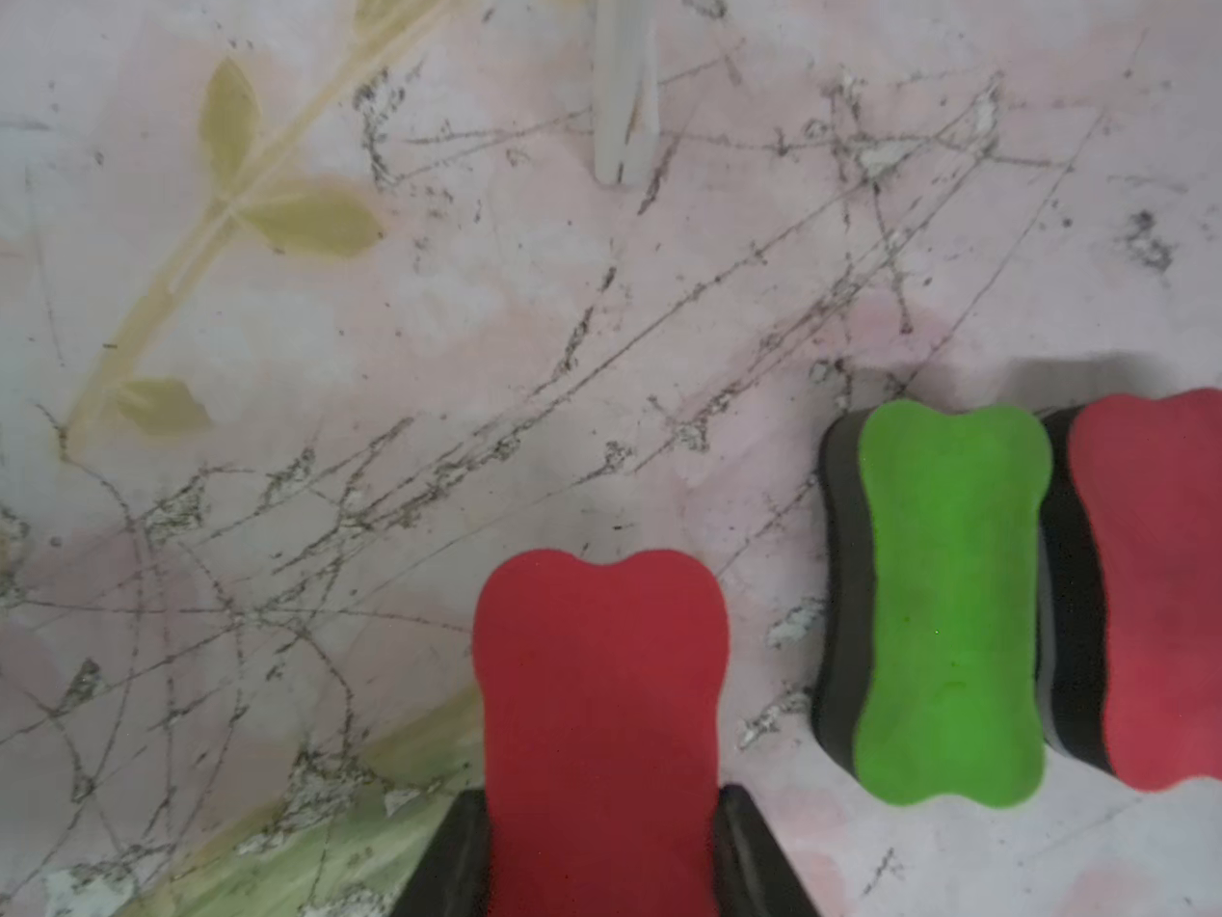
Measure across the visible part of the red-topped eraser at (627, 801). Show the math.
True span ≈ 3.1 cm
Opposite edges: (488, 801), (715, 801)
Apparent span = 715 − 488 = 227 px
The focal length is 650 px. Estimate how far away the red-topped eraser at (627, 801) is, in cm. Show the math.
Depth = focal length × true span ÷ apparent span = 650 × 3.1 ÷ 227 = 8.9 cm
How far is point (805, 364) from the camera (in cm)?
14.2
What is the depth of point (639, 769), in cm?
8.9
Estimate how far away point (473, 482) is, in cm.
13.9
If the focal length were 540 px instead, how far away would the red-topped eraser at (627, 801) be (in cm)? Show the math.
Depth = focal length × true span ÷ apparent span = 540 × 3.1 ÷ 227 = 7.4 cm
